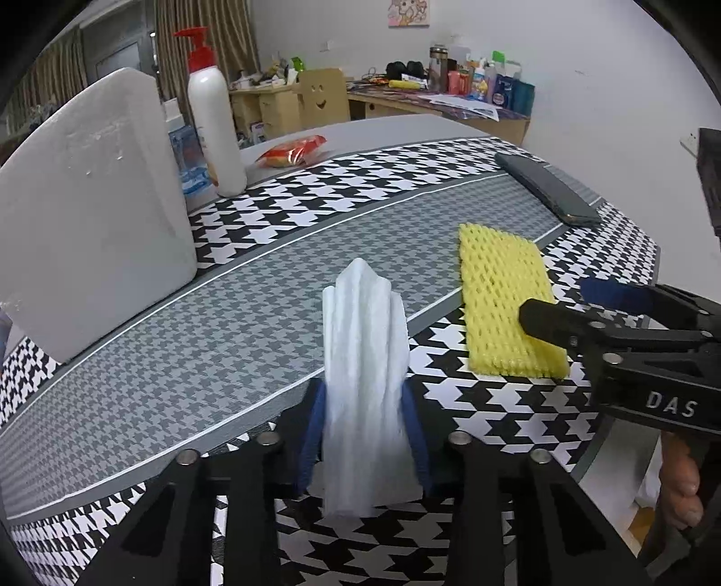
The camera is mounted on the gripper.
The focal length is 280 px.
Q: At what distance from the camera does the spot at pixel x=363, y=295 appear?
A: 13.3 centimetres
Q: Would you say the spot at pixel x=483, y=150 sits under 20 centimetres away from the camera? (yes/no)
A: No
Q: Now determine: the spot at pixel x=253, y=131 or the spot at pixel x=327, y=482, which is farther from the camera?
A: The spot at pixel x=253, y=131
